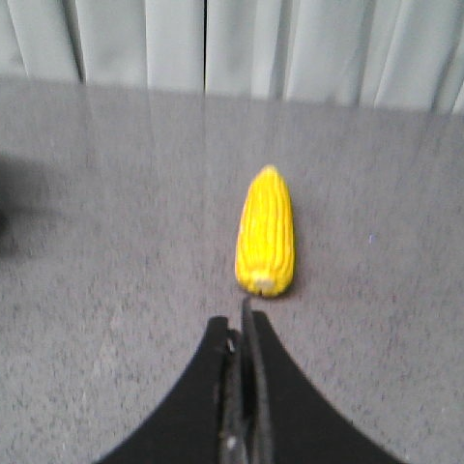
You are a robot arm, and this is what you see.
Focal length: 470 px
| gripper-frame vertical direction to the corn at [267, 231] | down |
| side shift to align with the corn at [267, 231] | 2.8 cm to the right |
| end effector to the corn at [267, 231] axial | 29.1 cm |
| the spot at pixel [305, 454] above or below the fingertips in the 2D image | below |
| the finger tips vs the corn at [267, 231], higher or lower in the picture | lower |
